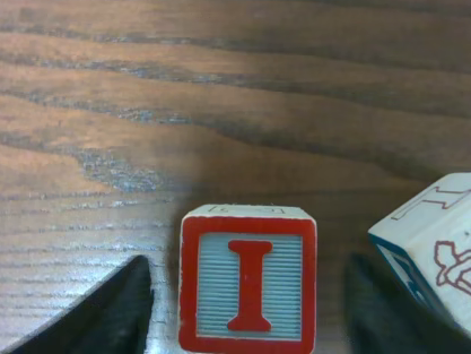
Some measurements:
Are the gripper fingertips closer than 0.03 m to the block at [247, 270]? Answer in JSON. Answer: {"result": true}
